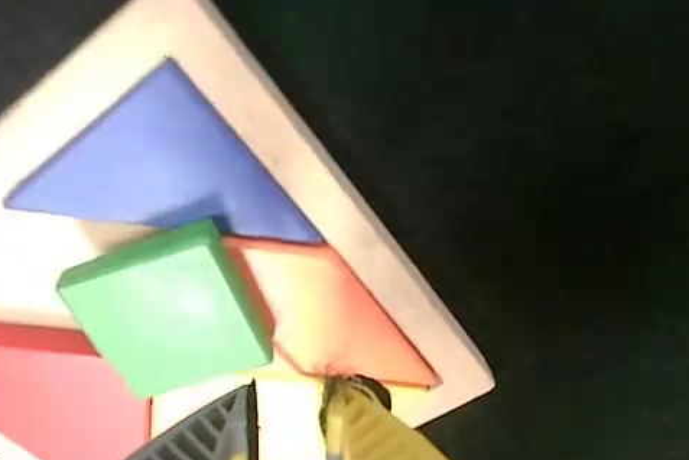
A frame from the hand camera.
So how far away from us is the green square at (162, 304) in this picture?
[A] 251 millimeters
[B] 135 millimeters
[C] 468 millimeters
B

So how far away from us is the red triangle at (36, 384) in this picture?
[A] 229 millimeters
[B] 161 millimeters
B

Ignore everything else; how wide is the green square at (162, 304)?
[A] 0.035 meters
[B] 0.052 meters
A

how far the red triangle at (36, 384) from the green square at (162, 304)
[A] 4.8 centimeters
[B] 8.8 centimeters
A

